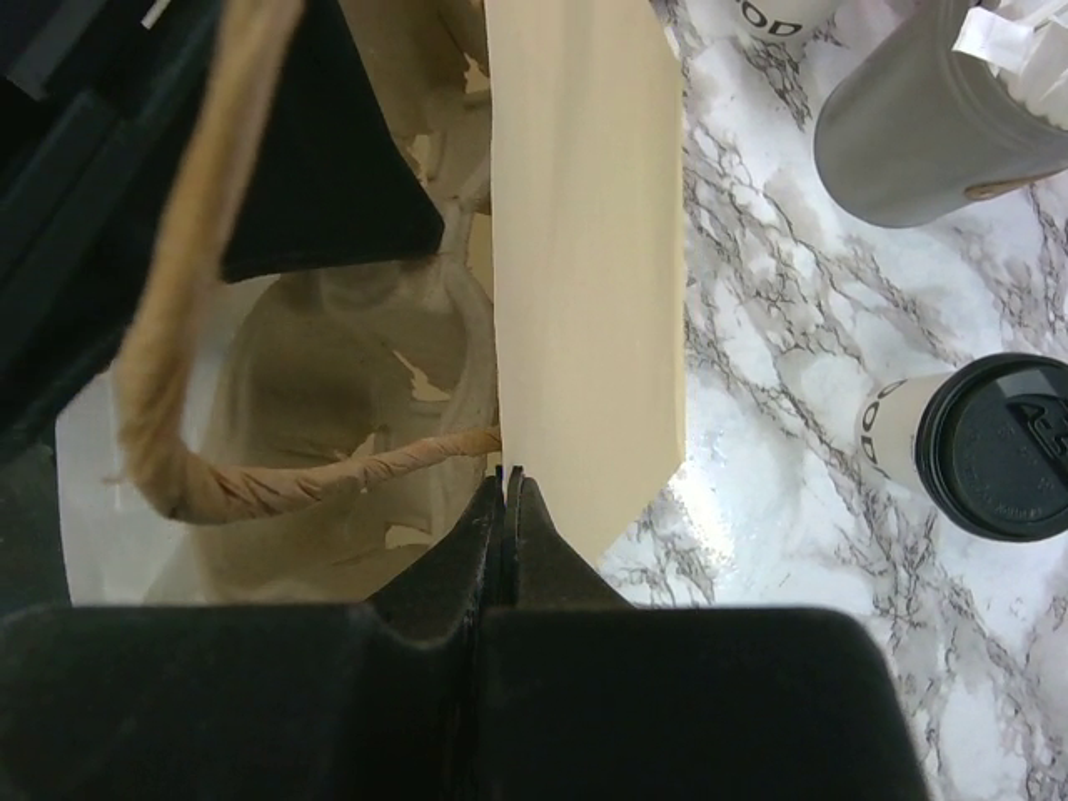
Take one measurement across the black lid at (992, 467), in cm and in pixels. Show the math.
Real size ≈ 8.6 cm
Edges: (992, 356), (992, 538)
Size in pixels = 538 − 356 = 182 px
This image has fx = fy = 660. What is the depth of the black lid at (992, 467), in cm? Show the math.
Distance from the camera = focal length × real size / size in pixels = 660 × 8.6 / 182 = 31.2 cm
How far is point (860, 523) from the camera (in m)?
0.421
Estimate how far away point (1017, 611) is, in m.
0.420
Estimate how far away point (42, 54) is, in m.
0.085
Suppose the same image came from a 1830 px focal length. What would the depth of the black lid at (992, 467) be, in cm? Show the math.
Distance from the camera = focal length × real size / size in pixels = 1830 × 8.6 / 182 = 86.5 cm
